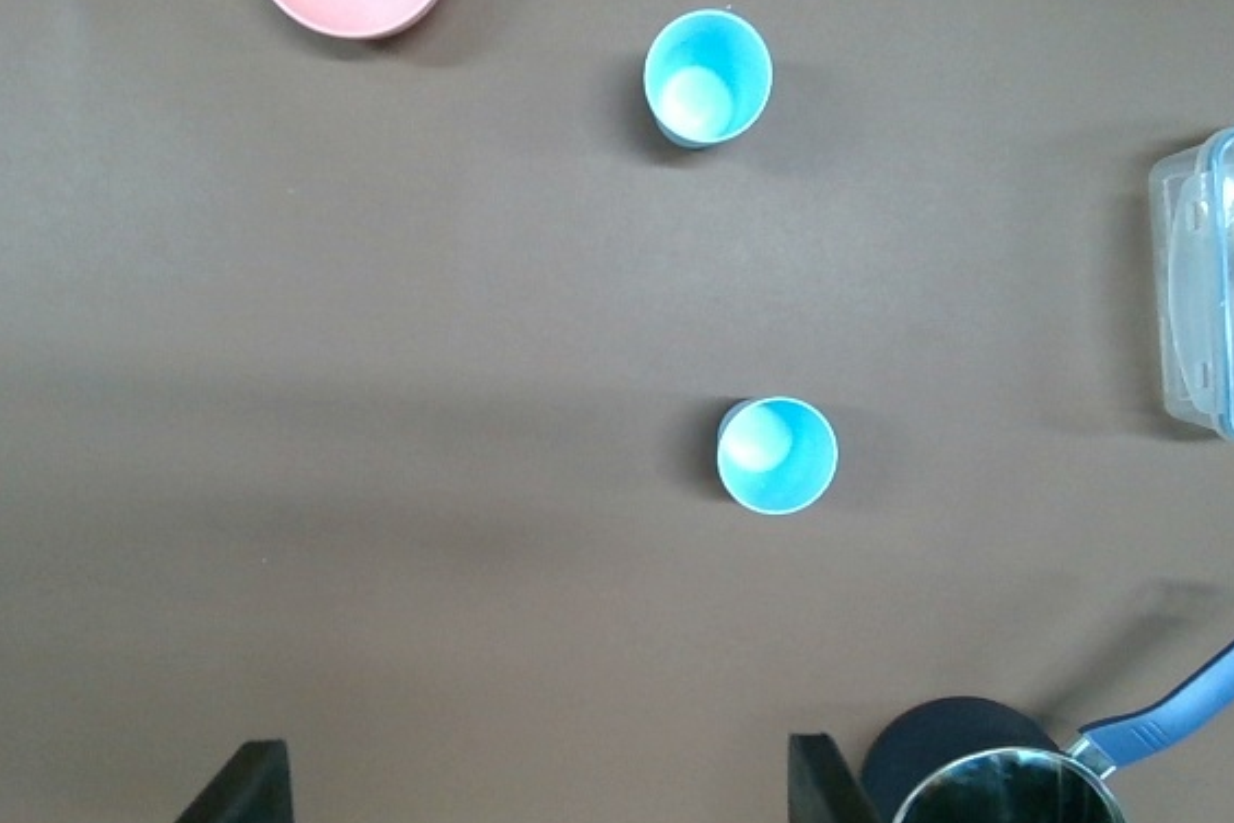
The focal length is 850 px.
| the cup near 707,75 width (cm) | 8.6 |
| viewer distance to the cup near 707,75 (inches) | 22.7 |
